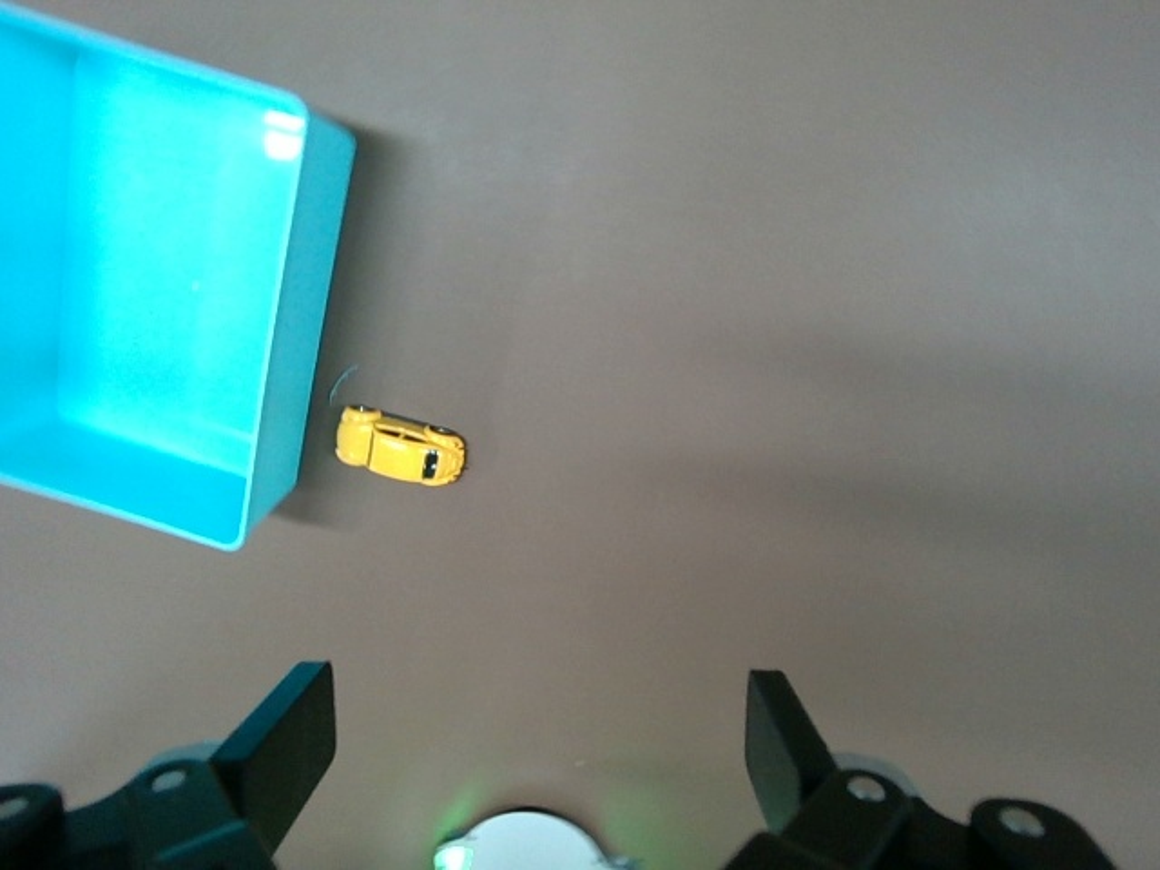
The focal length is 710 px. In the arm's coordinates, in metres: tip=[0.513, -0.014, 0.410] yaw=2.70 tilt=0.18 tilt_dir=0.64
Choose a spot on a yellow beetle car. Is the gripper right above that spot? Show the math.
Yellow beetle car: pixel (401, 448)
Going straight down, the gripper lands at: (616, 392)
Error right in the picture ≈ -0.173 m
Error up in the picture ≈ -0.040 m
Picture right, in the arm's axes = (cos(yaw), sin(yaw)) = (cos(2.70), sin(2.70)) = (-0.904, 0.427)
Picture up, in the arm's axes = (-sin(yaw), cos(yaw)) = (-0.427, -0.904)
Move = error right · picture right + error up · picture up = -0.173 · (-0.904, 0.427) + (-0.040) · (-0.427, -0.904) = (0.173, -0.038) m
New position = tip + move = (0.513, -0.014) + (0.173, -0.038) = (0.686, -0.052) m
Distance to move = √(0.173² + (-0.038)²) = 0.177 m
Lined up (within 0.02 m)? 0.177 ≥ 0.02, so no
